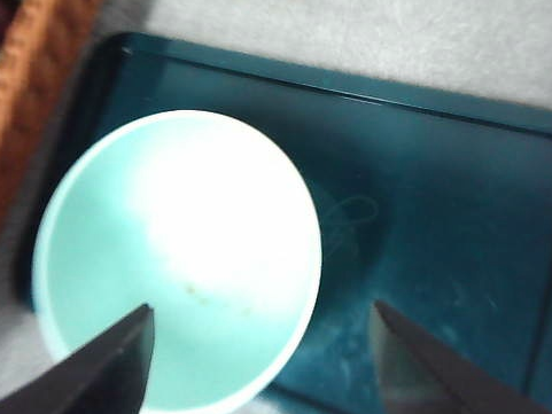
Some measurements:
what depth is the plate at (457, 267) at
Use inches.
Around 9.0 in.
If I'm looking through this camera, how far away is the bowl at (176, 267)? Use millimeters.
Somewhere near 259 mm.
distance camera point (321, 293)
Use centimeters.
24.2 cm.
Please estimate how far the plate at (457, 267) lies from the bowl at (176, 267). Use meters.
Close to 0.133 m.
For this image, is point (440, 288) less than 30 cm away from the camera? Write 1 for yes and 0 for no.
1
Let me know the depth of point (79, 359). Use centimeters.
Roughly 9.4 cm from the viewpoint.
